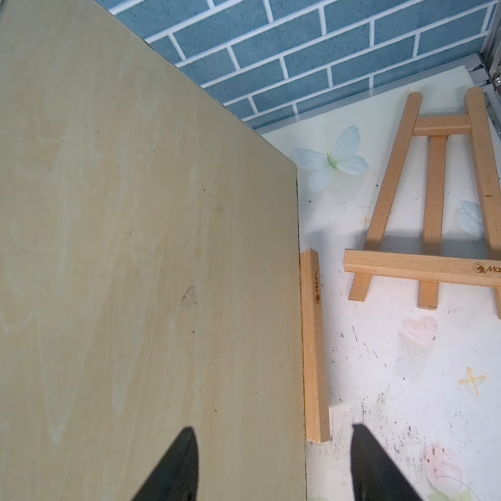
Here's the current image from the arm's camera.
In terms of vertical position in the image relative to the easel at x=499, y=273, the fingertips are further down.
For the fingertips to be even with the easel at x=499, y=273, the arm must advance 0.213 m.
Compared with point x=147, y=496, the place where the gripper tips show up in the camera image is higher.
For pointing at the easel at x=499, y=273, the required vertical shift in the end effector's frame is down.
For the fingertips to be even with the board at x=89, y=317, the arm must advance 0.085 m.
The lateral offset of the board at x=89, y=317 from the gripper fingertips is 0.105 m to the left.
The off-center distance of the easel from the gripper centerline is 0.234 m to the right.
